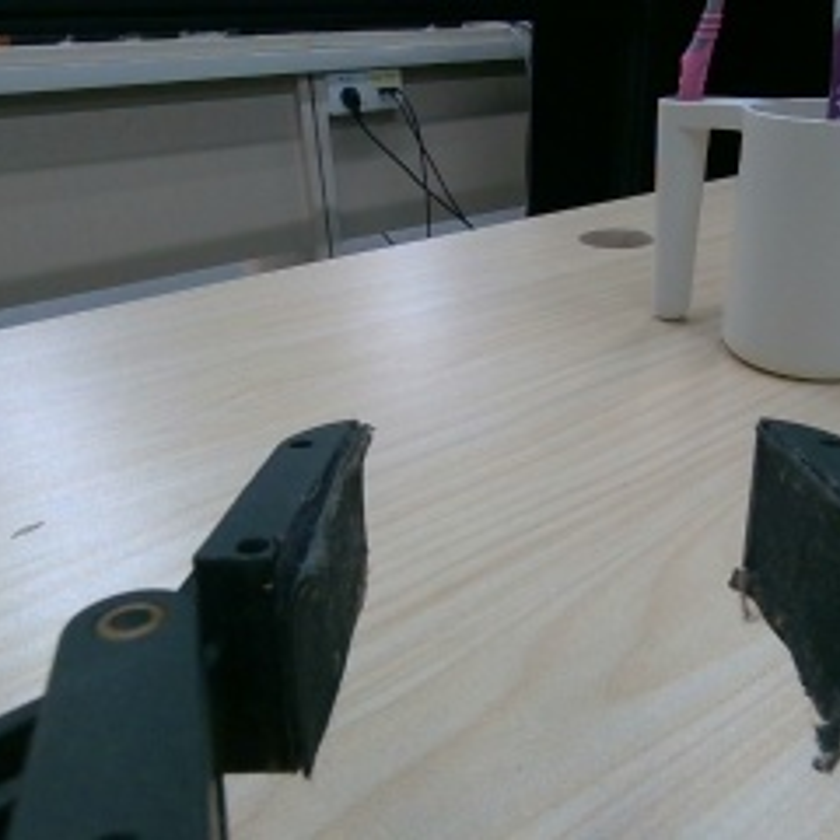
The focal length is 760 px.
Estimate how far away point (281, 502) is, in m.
0.079
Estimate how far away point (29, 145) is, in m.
1.248
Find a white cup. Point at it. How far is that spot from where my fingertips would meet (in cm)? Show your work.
Where the fingertips would meet: pixel (561, 471), depth ~ 11.4 cm
White cup: pixel (838, 183), depth ~ 26.1 cm
Forward = object depth - fingertip depth = 26.1 - 11.4 = 14.7 cm
Right of the fingertips ~ 10.8 cm
Down from the fingertips ~ -8.9 cm
Total distance = sqrt(forward**2 + right**2 + down**2) = sqrt(14.7**2 + 10.8**2 + (-8.9)**2) = 20.3 cm
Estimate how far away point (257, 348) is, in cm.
34.7
